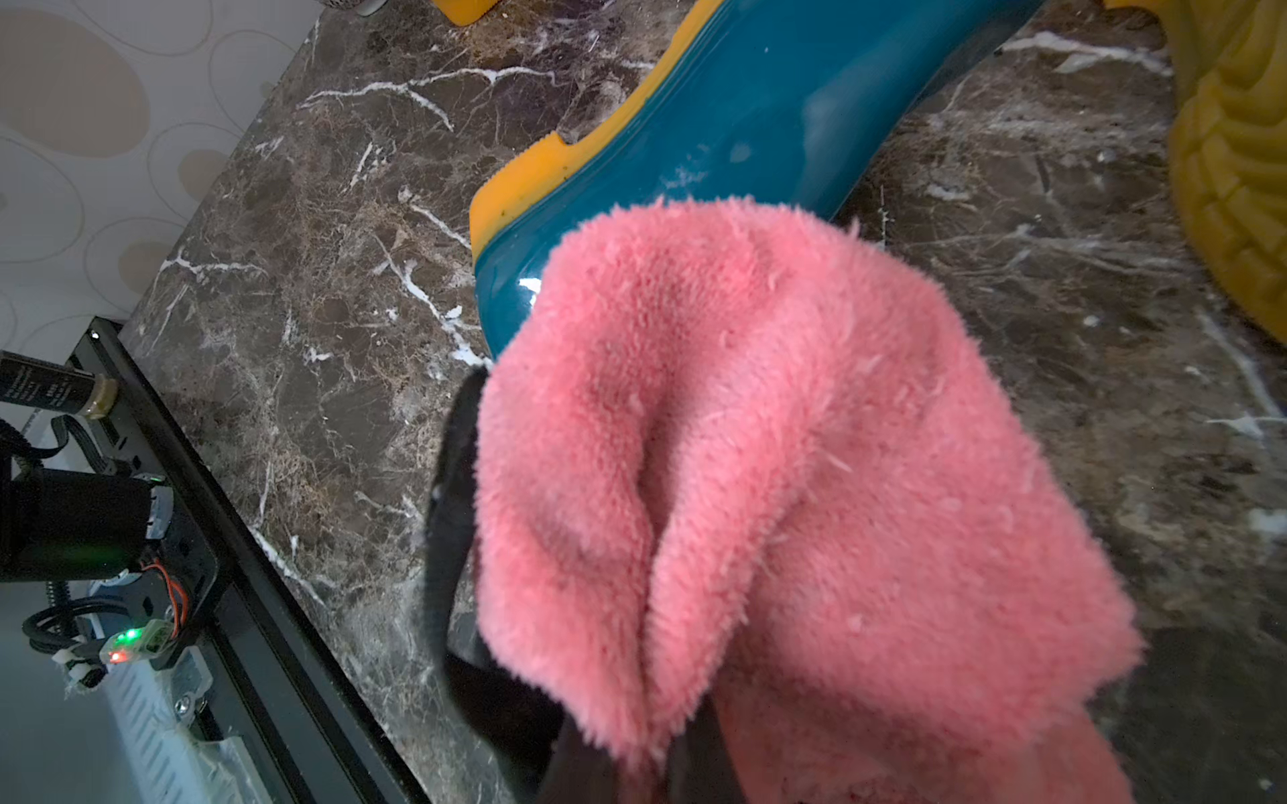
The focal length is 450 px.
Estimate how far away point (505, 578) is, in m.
0.071
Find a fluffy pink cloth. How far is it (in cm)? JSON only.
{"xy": [779, 520], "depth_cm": 7.6}
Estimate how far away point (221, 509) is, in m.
0.310
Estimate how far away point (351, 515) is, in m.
0.263
